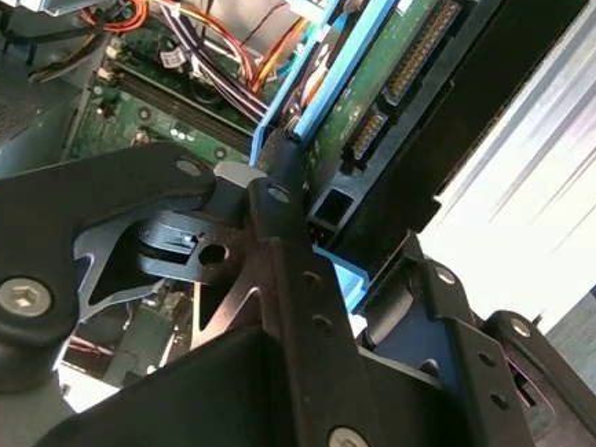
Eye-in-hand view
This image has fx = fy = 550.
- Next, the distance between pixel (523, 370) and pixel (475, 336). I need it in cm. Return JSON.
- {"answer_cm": 1.8}
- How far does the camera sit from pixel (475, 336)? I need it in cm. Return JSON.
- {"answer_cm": 10.0}
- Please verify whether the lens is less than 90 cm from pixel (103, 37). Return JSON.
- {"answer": true}
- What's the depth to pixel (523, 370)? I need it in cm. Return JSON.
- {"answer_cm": 11.0}
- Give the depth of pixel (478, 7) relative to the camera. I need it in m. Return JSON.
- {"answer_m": 0.105}
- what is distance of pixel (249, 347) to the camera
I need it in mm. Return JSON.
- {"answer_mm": 82}
